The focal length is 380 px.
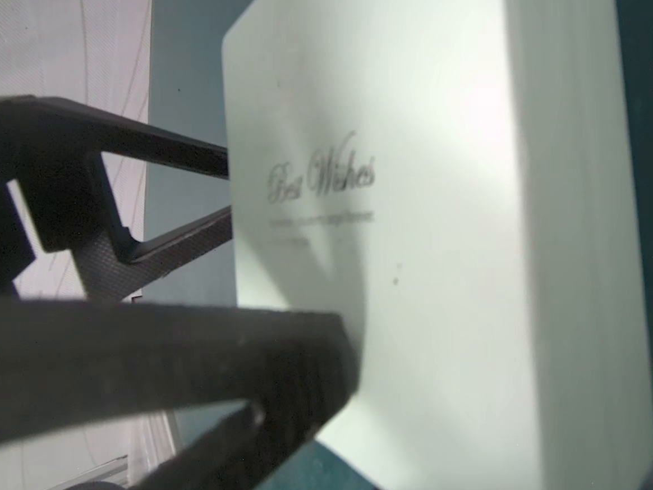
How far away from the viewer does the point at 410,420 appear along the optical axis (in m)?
0.06

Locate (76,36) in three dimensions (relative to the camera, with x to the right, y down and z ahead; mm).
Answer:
(-223, -181, 390)

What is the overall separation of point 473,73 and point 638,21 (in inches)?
1.52

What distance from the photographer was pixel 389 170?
60 millimetres

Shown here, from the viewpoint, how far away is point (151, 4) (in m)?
0.40

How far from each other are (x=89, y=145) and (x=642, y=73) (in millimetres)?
150

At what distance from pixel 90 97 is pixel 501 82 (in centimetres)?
47.0

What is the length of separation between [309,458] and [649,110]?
0.555 feet

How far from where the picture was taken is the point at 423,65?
0.05 metres

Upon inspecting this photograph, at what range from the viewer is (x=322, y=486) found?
0.16 meters

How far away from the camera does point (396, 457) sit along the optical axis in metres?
0.06

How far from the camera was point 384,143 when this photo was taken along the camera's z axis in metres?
0.06

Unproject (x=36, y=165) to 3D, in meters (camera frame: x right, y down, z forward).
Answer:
(-0.085, -0.024, 0.135)

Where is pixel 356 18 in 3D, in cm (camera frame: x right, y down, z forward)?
(0.5, -3.7, 6.4)

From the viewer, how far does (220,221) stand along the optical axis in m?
0.16

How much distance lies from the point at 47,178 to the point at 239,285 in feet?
0.24

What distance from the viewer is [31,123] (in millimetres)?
130

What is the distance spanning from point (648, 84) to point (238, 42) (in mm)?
96
